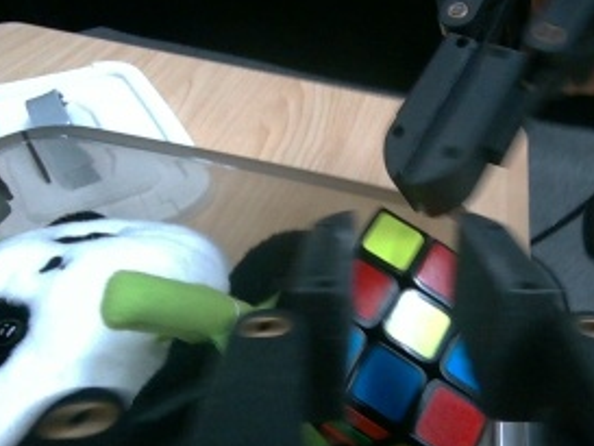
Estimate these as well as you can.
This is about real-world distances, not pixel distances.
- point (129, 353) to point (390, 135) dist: 0.110 meters
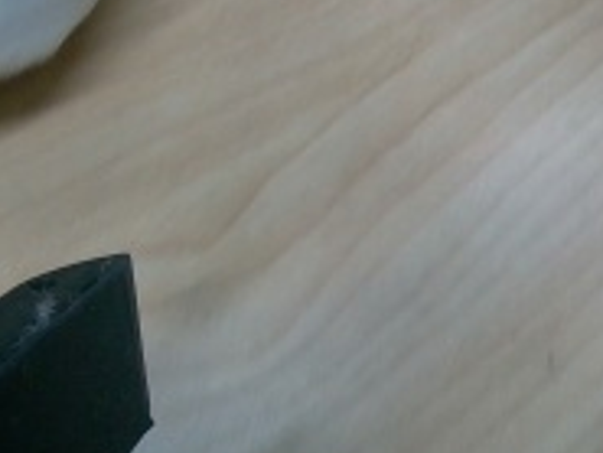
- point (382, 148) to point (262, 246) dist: 0.031 meters
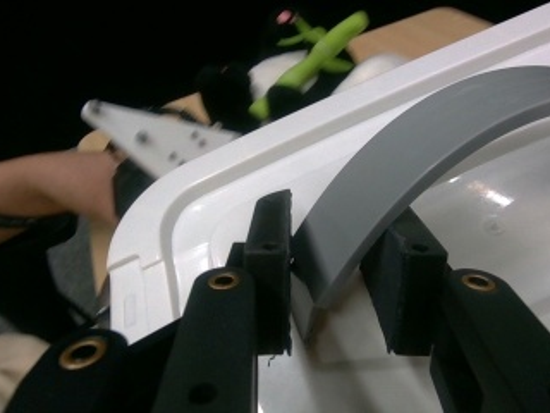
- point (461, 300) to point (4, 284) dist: 0.500 meters
